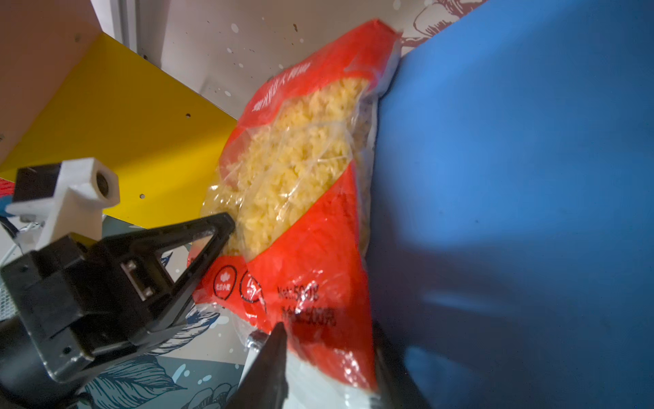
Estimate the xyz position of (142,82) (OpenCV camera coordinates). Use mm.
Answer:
(-256, -155, 321)

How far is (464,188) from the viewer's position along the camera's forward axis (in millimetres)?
94

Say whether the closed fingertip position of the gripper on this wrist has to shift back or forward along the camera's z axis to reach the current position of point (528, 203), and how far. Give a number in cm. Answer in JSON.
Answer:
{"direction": "back", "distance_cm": 1.8}

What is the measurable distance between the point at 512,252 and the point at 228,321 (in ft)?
1.85

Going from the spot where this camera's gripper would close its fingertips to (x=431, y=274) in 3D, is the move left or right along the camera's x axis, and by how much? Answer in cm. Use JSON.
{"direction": "right", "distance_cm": 4.3}

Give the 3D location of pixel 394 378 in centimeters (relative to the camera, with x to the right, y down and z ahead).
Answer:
(1.9, 4.7, 6.5)

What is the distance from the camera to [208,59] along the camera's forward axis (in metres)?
0.43

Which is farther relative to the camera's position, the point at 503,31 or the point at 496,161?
the point at 503,31

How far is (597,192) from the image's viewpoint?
64 mm

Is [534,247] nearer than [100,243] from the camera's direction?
Yes

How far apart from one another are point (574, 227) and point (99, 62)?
46.5 cm

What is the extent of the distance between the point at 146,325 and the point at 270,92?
0.17 metres

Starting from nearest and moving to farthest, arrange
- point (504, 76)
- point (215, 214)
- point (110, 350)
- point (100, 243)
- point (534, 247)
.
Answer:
point (534, 247) < point (504, 76) < point (110, 350) < point (100, 243) < point (215, 214)

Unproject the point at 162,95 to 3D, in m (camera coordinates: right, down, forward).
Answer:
(-0.237, -0.143, 0.334)

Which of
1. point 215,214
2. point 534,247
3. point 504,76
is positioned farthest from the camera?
point 215,214

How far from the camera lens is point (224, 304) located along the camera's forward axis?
0.15 meters

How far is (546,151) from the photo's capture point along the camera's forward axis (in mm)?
77

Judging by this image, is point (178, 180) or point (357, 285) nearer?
point (357, 285)

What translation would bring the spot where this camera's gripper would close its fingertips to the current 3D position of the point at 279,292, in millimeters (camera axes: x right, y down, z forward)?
(-20, -11, 12)

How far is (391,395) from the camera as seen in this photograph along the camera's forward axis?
0.199ft

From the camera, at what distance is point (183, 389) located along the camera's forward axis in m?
0.44

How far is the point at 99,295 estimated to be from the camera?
5.19 inches

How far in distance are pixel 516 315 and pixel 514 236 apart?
0.075 feet

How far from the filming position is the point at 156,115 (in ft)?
1.08

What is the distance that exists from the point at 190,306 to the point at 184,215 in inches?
8.16

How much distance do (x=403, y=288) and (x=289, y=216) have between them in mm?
62

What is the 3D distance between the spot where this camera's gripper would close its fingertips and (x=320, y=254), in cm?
3.0
